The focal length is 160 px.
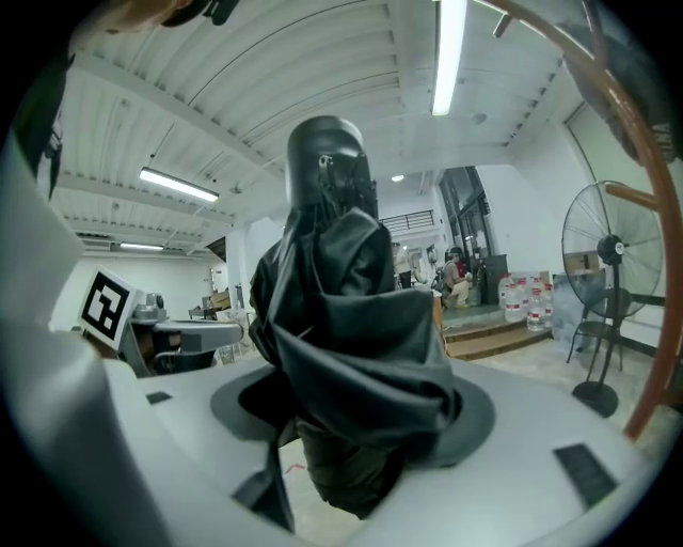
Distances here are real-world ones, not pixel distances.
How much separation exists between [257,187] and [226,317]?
2496mm

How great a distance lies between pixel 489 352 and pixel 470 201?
15.312 feet

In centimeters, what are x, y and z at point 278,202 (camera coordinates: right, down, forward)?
(-141.8, -143.0, 294.8)

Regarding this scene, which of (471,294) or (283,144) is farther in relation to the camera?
(471,294)

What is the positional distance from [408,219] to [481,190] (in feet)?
10.501

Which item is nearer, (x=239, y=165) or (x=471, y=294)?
(x=239, y=165)

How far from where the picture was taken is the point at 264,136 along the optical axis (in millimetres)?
1471

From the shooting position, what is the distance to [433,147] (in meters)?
1.965

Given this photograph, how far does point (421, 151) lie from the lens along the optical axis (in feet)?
6.641

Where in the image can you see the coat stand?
(669, 230)

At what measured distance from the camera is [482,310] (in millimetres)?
2096

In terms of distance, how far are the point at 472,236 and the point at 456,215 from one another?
4.240ft

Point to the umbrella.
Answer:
[343,319]

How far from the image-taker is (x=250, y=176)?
6.925 ft

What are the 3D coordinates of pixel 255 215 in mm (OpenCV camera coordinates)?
(-2065, -1293, 3188)

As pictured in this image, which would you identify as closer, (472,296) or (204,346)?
(204,346)

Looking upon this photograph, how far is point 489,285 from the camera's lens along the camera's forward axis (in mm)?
2227

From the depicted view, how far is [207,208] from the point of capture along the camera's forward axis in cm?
259.6

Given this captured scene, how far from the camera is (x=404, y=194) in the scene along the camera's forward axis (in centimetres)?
621.3
